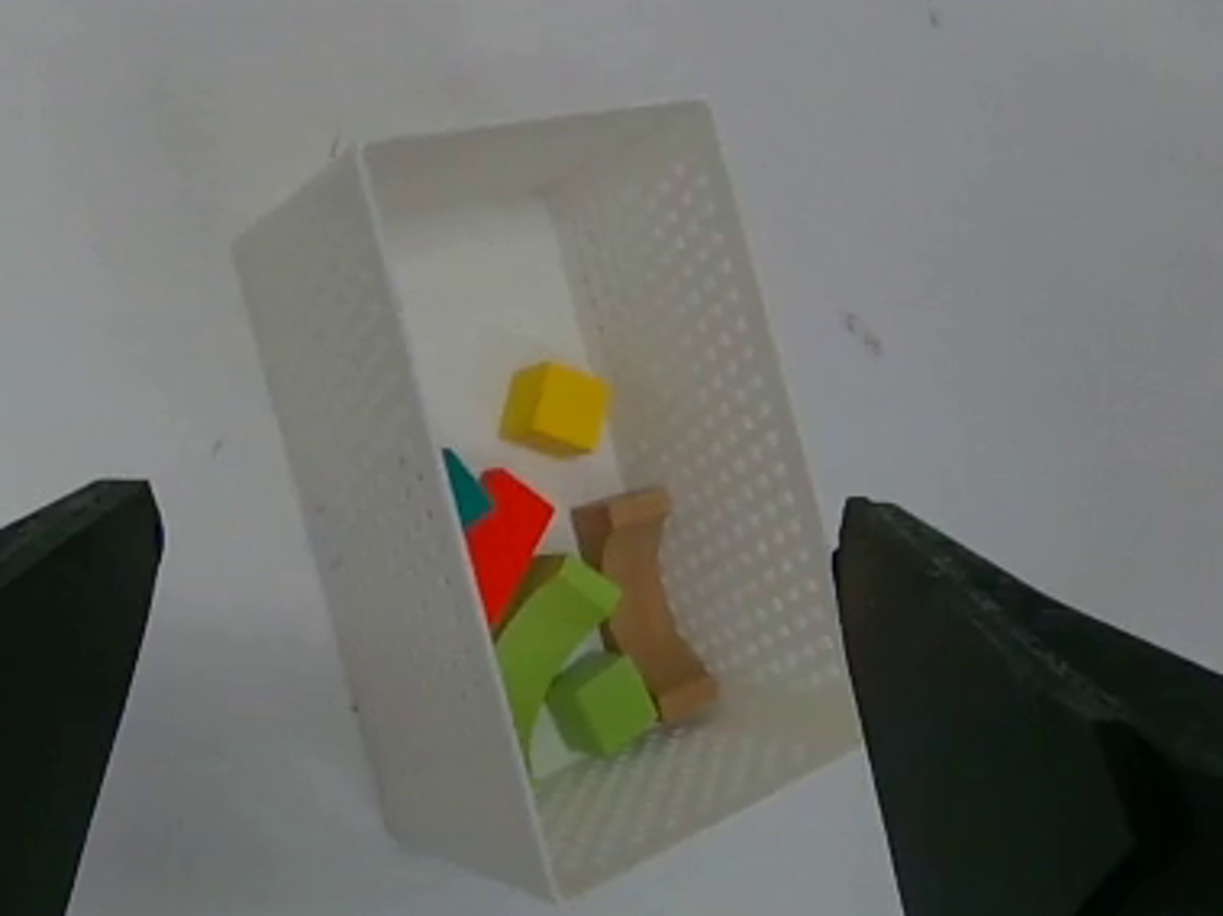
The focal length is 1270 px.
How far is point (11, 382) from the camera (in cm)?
35.8
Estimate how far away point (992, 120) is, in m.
0.598
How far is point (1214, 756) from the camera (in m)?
0.070
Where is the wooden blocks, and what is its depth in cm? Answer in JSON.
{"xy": [546, 630], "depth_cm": 41.2}
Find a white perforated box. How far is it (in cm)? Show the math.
Position in the image: (717, 366)
Opposite edges: (317, 563), (796, 432)
Size in the image = √((796 − 317)² + (563 − 432)²) = 497 px
Actual size ≈ 15.1 cm
Distance from the camera = focal length × actual size ÷ size in the image = 1270 × 15.1 ÷ 497 = 38.6 cm
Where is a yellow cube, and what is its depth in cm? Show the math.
Position in the image: (553, 404)
Opposite edges: (509, 392), (604, 424)
Size in the image = √((604 − 509)² + (424 − 392)²) = 100 px
Actual size ≈ 3.4 cm
Distance from the camera = focal length × actual size ÷ size in the image = 1270 × 3.4 ÷ 100 = 43.2 cm
